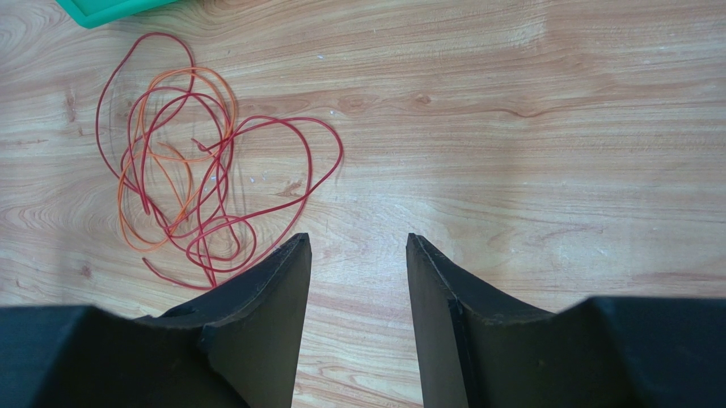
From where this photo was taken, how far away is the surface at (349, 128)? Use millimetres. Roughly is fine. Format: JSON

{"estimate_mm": 247}

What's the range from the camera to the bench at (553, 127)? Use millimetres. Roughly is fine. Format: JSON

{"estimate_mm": 198}

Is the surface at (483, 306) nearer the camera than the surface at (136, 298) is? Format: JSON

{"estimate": true}

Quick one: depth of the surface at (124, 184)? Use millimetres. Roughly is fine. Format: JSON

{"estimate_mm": 342}

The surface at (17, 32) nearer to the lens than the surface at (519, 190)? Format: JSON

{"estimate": false}

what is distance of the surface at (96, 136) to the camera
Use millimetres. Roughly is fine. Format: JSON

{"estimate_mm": 356}

